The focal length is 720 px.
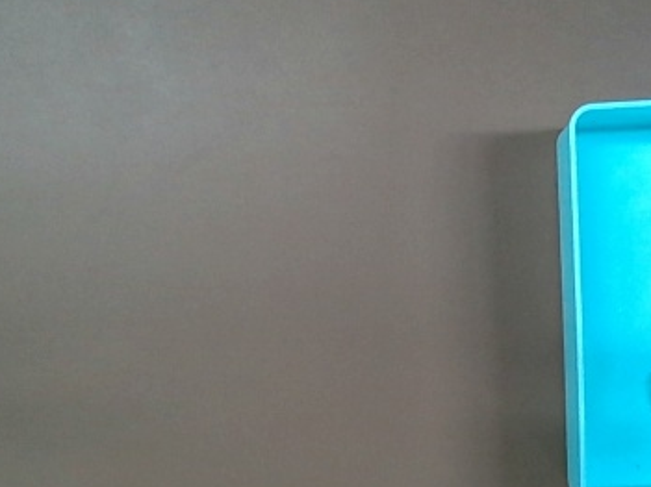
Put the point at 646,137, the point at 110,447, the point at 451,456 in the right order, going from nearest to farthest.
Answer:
the point at 646,137, the point at 451,456, the point at 110,447

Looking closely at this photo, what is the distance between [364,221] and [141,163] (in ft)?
0.605

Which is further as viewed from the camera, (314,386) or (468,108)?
(314,386)

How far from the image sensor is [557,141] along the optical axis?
21.49 inches

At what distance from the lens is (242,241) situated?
23.50 inches

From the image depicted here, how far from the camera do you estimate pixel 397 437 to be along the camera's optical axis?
1.945 ft

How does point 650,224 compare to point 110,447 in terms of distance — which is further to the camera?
point 110,447

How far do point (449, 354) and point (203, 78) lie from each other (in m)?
0.296

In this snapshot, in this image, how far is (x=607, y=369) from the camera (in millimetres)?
562

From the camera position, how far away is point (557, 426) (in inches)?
22.55

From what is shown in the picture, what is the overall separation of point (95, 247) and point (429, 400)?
30.1cm

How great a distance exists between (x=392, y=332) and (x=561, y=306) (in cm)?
13.9

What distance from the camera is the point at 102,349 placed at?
622 mm

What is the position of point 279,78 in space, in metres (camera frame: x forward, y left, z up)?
(0.581, 0.035, 0.130)

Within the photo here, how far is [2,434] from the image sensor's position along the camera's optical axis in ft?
2.105

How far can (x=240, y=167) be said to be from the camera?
23.29 inches

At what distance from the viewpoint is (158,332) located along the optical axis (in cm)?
61.4

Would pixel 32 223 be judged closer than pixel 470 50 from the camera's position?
No

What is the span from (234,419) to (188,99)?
0.265 metres

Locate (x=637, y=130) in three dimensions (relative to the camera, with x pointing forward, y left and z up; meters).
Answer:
(0.543, -0.246, 0.090)

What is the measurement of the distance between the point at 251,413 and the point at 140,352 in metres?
0.105

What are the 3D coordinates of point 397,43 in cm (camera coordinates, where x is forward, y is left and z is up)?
(56.5, -5.8, 15.6)

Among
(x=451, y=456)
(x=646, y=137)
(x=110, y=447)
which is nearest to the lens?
(x=646, y=137)
